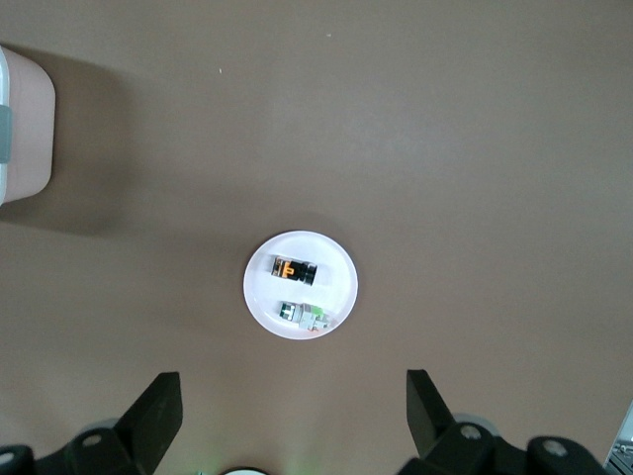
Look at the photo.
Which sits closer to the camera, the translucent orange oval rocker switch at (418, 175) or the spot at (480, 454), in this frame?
The camera can't see the translucent orange oval rocker switch from here.
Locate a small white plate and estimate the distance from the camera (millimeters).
(341, 282), 630 millimeters
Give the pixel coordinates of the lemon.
This image doesn't seem to have a lemon in it.
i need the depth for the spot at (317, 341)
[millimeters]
657 millimeters
